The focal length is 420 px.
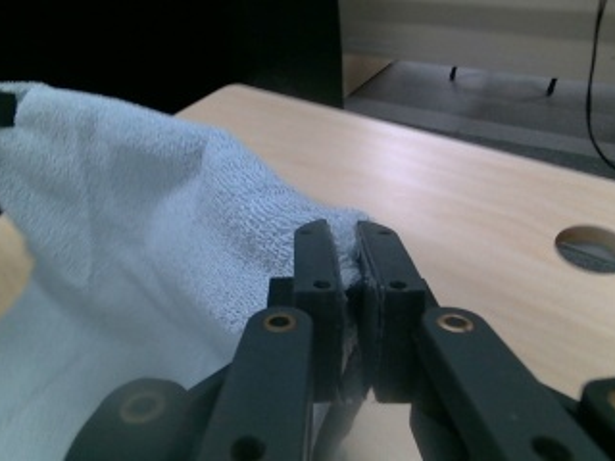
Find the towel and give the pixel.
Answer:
(120,221)

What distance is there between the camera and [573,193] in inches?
13.74

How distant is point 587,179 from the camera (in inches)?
14.08

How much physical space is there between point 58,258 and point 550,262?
13.65 inches

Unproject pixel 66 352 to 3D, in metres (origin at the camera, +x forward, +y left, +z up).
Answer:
(0.298, 0.175, -0.088)

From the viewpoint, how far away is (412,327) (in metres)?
0.08

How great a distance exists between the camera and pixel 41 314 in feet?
1.12

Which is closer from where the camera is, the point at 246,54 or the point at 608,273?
the point at 608,273

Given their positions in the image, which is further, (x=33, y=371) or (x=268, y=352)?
(x=33, y=371)

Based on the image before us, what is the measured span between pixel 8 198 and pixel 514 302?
35.4cm

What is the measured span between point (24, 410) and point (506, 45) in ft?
4.92

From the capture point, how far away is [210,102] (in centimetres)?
62.8

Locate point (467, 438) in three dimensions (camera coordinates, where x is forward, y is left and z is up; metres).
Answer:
(0.051, -0.020, -0.026)

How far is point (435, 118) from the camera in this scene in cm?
168.1

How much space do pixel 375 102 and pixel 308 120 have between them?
1.44 m

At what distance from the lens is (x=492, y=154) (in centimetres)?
40.7

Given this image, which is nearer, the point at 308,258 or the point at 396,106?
the point at 308,258

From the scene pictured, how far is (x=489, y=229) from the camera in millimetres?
337
